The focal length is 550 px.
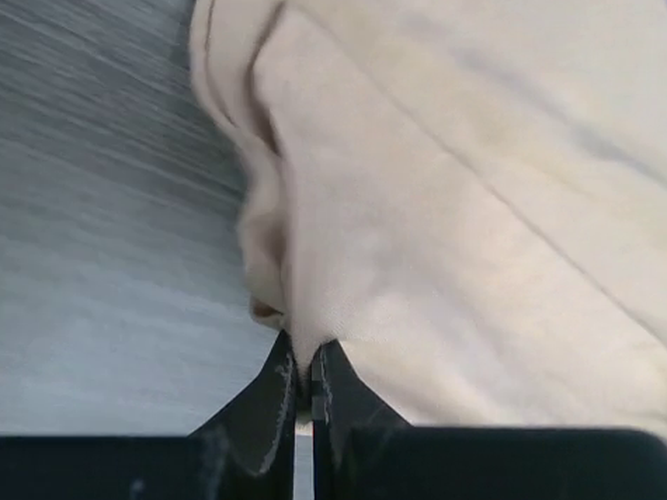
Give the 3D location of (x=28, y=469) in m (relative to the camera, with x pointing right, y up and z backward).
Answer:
(-0.018, -0.013, -0.032)

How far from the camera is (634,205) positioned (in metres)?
0.32

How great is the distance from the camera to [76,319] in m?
0.20

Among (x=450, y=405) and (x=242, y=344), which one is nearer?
(x=242, y=344)

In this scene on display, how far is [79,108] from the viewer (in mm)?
182

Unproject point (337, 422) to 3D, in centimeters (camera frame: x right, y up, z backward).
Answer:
(0.1, -2.7, -8.5)

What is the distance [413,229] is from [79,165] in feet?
0.46

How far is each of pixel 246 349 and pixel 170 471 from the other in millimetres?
207

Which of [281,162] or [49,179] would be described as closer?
[49,179]

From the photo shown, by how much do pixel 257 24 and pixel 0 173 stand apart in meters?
0.10

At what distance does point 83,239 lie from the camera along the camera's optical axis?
193 mm

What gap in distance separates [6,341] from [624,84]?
308mm

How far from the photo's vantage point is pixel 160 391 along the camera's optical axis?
22.2cm

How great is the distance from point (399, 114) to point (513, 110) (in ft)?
0.20

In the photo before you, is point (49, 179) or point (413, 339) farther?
point (413, 339)

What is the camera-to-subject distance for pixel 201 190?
20.7cm

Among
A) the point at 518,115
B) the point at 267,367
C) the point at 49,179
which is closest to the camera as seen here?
the point at 267,367

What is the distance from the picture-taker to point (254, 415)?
3.48 inches

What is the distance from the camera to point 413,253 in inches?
10.12

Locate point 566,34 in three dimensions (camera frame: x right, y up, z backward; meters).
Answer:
(0.109, 0.101, -0.265)

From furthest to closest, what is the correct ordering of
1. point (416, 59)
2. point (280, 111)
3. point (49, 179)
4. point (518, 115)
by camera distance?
point (518, 115) > point (416, 59) > point (280, 111) > point (49, 179)

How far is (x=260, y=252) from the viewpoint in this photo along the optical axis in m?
0.21

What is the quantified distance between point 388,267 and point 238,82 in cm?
10.3
